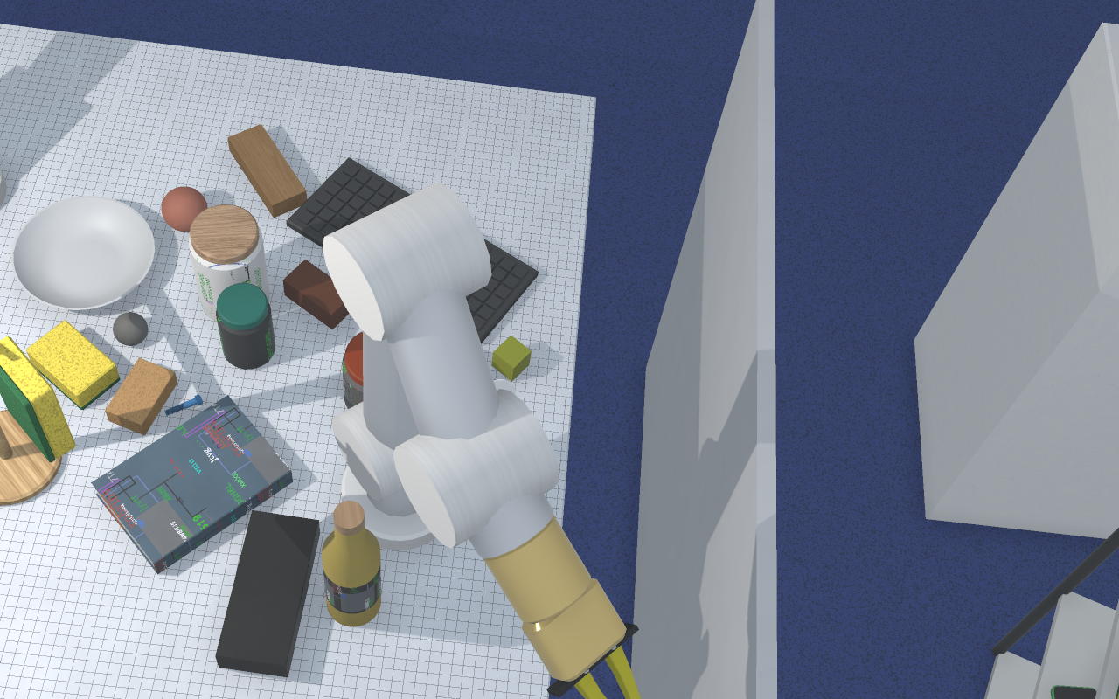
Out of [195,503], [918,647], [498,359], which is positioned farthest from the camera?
[918,647]

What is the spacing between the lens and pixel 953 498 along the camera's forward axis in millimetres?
2475

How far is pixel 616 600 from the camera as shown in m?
2.42

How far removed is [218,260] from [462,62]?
1439 millimetres

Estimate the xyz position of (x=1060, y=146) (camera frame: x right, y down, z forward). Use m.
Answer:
(0.733, -0.297, 2.120)

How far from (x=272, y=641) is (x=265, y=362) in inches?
14.25

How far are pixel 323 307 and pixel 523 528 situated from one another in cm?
60.7

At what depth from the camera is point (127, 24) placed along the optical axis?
2.96 metres

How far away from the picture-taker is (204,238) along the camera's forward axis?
5.450 feet

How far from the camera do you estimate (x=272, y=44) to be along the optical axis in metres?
2.97

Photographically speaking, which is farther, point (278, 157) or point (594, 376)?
point (594, 376)

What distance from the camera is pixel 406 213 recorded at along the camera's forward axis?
4.001 feet

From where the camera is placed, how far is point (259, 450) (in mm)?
1657

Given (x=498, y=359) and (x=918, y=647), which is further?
(x=918, y=647)

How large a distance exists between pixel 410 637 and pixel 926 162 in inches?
71.06

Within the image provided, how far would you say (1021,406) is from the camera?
2.20 m

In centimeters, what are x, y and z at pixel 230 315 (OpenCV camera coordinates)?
(-37.7, -3.9, 166.0)
